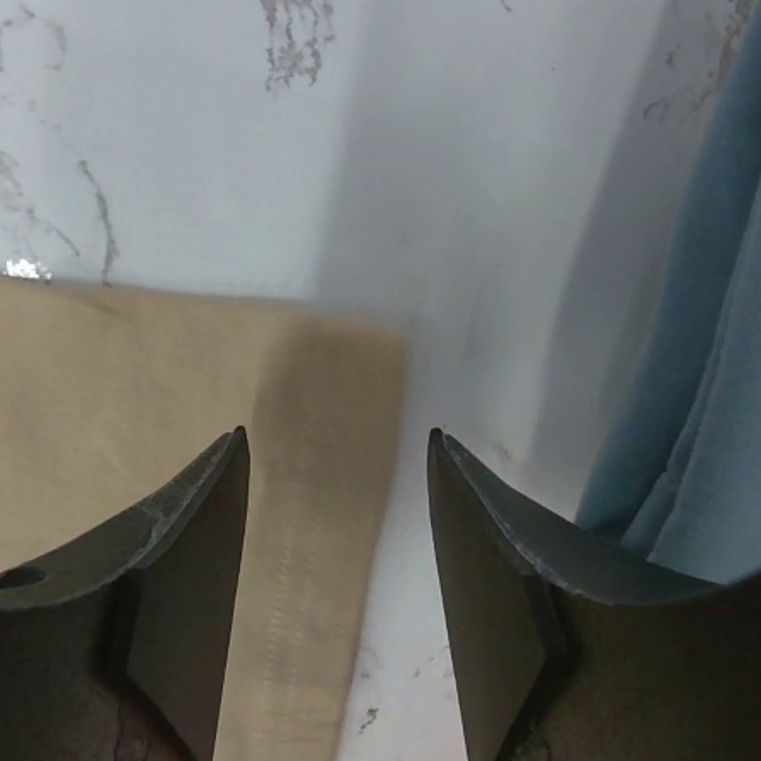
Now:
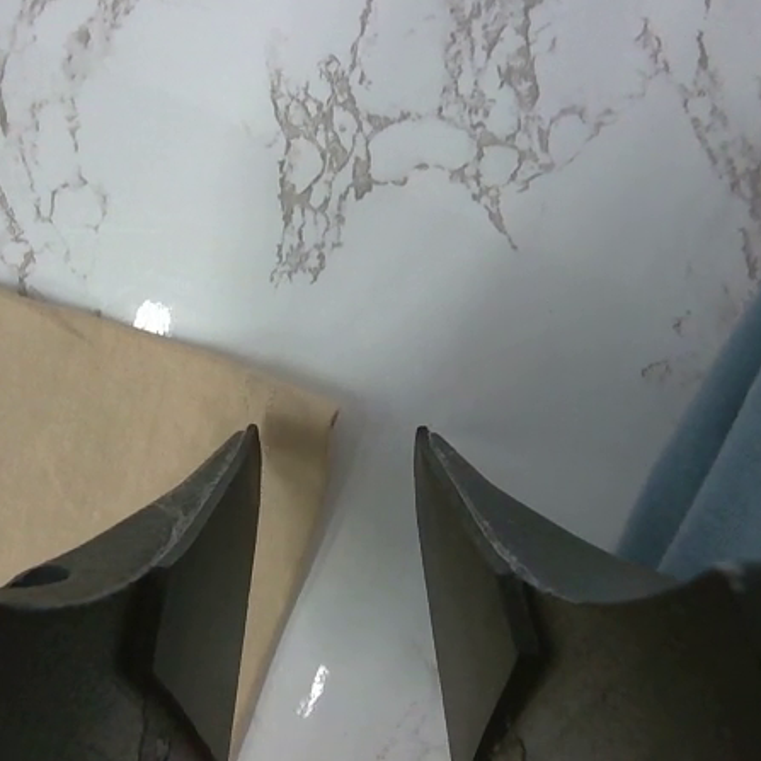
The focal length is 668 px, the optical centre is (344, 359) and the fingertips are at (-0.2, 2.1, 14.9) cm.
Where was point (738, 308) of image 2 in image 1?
[721, 35]
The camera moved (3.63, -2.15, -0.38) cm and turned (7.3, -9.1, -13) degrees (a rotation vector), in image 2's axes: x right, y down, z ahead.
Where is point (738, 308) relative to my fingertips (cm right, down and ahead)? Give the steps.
In image 1: (721, 35)
Lens distortion: small
Without the rotation = (721, 35) rotated by (-7.3, 9.1, 13) degrees = (914, 213)
Disparity in x = 914 - 738 = 176 px
Pixels from centre = 914 - 344 = 570 px
Depth = (focal length * move right - pixels from centre * move ahead) / disparity = (668 * 3.63 - 570 * (-0.38)) / 176 = (2424.84 - (-216.6)) / 176 = 2641.44 / 176 = 15.0 cm
Right of the camera = (x - centre x) * depth / focal length = (738 - 344) * 15.0 / 668 = 8.8 cm
Down from the camera = (y - centre y) * depth / focal length = (308 - 359) * 15.0 / 668 = -1.1 cm
Offset = (right, down, depth) - fingertips = (8.8, -1.1, 15.0) - (-0.2, 2.1, 14.9) = (9.0, -3.2, 0.1) cm
If I closed now, would that point be between the fingertips? no
